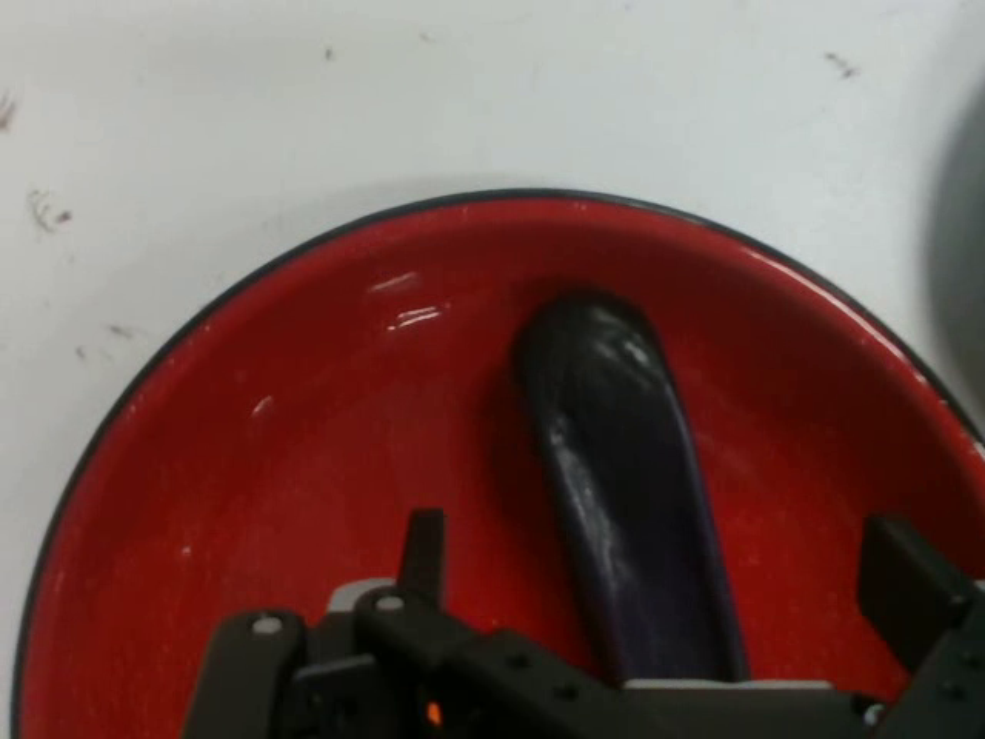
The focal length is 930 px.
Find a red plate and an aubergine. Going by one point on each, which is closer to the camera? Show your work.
Red plate: at (230, 491), depth: about 25.4 cm
Aubergine: at (624, 479), depth: about 22.1 cm
Compare the depths: 22.1 < 25.4
Closer to the camera: aubergine
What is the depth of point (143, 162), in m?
0.285
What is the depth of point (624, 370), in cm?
22.4
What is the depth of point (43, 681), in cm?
22.6
